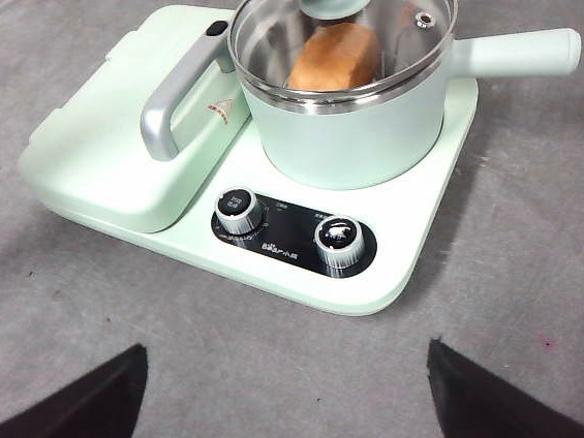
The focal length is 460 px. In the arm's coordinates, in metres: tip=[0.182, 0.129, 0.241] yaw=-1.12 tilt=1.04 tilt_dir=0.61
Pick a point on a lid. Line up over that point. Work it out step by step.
Lid: pixel (271, 30)
Going straight down, the gripper lands: below the picture
Offset right in the picture ≈ -0.028 m
Offset up in the picture ≈ 0.286 m
Picture right, in the arm's axes = (cos(yaw), sin(yaw)) = (cos(-1.12), sin(-1.12)) = (0.436, -0.900)
Picture up, in the arm's axes = (-sin(yaw), cos(yaw)) = (0.900, 0.436)
Move = offset right * picture right + offset up * picture up = -0.028 * (0.436, -0.900) + 0.286 * (0.900, 0.436) = (0.245, 0.150) m
New position = tip + move = (0.182, 0.129) + (0.245, 0.150) = (0.427, 0.279) m
Length of the move = sqrt(0.245^2 + 0.150^2) = 0.287 m
Lined up before the move (within 0.02 m)? 0.287 >= 0.02, so no
